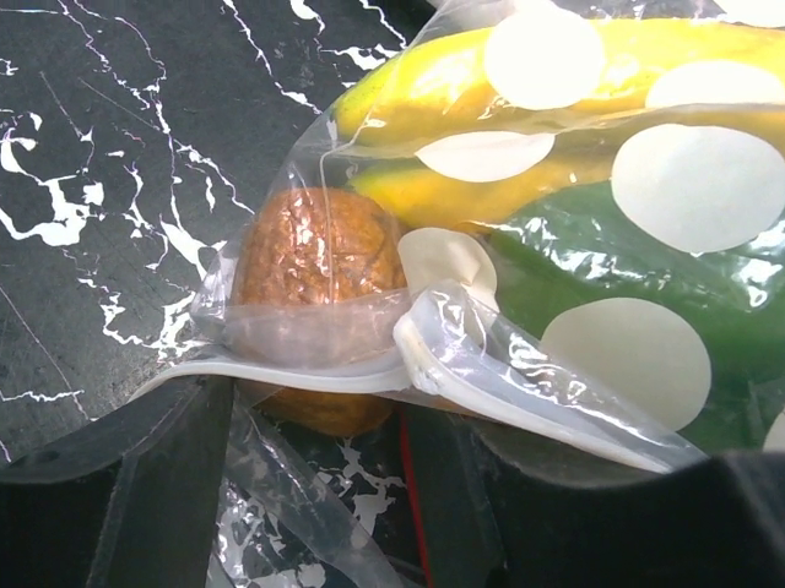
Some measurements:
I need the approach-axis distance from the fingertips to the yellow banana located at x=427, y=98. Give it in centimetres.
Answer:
3.4 cm.
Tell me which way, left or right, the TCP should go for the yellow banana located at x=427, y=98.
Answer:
Right.
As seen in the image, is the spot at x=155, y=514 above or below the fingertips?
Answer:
Below.
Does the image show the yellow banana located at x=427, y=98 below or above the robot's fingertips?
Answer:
Above.
